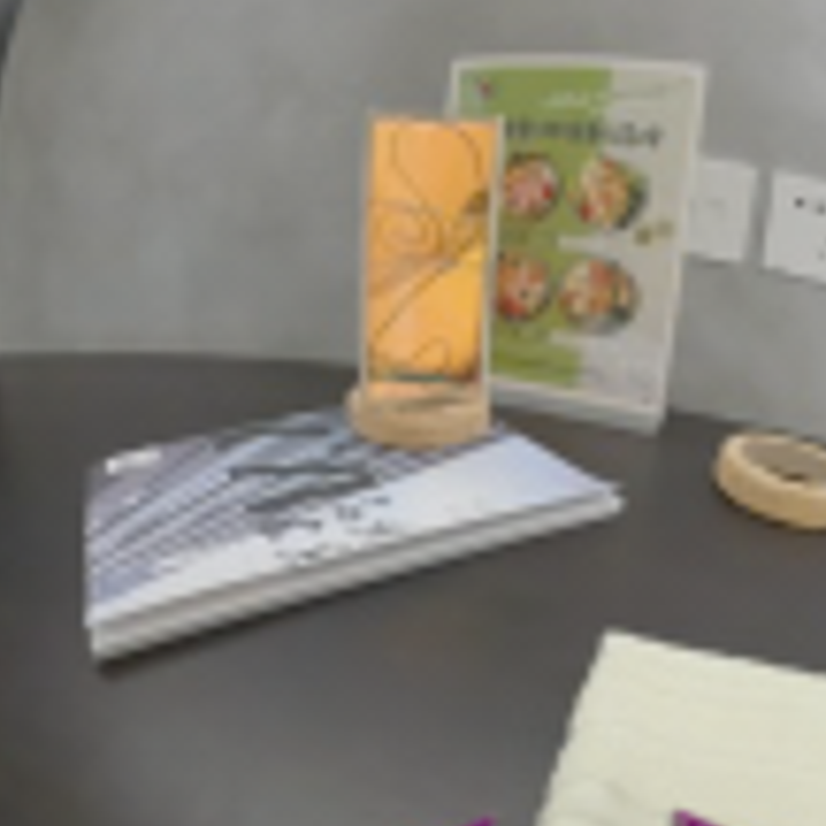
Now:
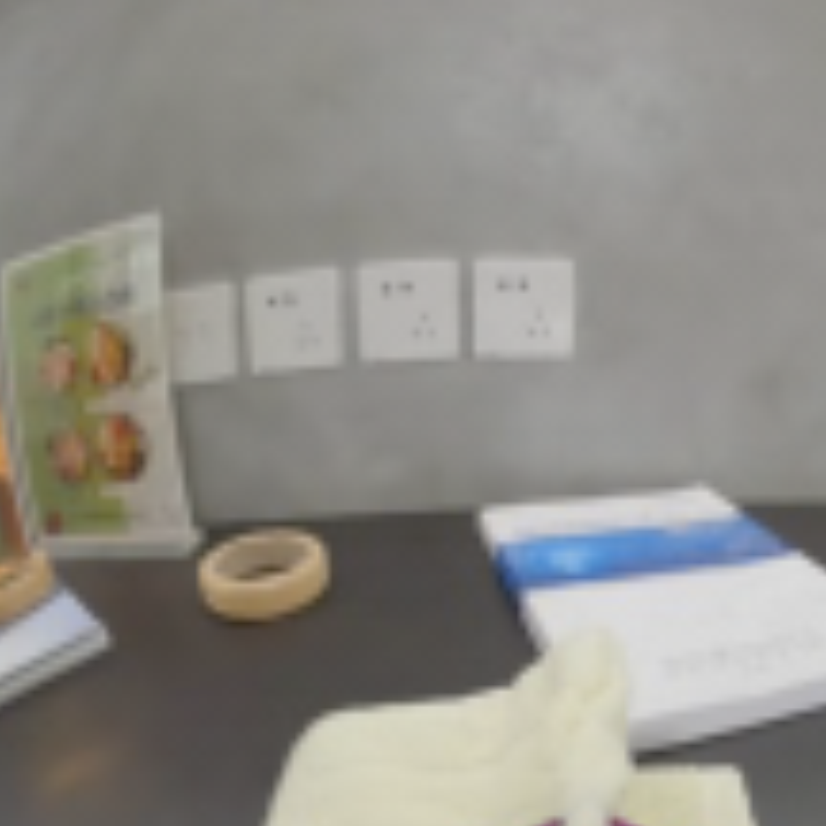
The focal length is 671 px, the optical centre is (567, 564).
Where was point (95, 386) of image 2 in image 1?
[580, 221]
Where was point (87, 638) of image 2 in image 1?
[593, 498]
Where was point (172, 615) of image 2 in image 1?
[673, 494]
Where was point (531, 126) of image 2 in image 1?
out of view
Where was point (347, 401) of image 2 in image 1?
out of view
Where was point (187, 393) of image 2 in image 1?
[676, 264]
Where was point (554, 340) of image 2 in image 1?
out of view
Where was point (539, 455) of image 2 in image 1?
out of view
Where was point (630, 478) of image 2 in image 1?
out of view
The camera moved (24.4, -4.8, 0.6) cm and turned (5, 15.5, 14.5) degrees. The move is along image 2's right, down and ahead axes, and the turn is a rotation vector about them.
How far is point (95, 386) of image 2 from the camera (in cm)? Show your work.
Same point in image 1: (580, 221)
Lens distortion: too large to triangulate
Depth: about 47.9 cm
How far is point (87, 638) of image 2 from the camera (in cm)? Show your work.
Same point in image 1: (593, 498)
Lens distortion: too large to triangulate
Depth: about 38.5 cm
